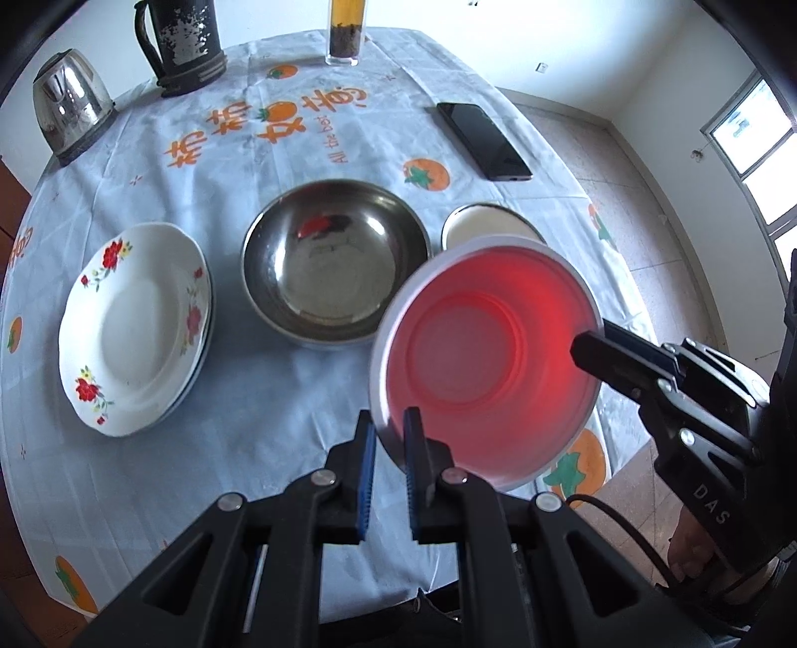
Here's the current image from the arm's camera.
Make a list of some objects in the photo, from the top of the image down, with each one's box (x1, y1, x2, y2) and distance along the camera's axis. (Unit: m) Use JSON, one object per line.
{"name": "black smartphone", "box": [437, 103, 533, 181], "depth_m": 0.313}
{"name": "stainless steel bowl", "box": [242, 180, 430, 345], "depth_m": 0.220}
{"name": "white round dish", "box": [441, 203, 546, 250], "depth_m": 0.240}

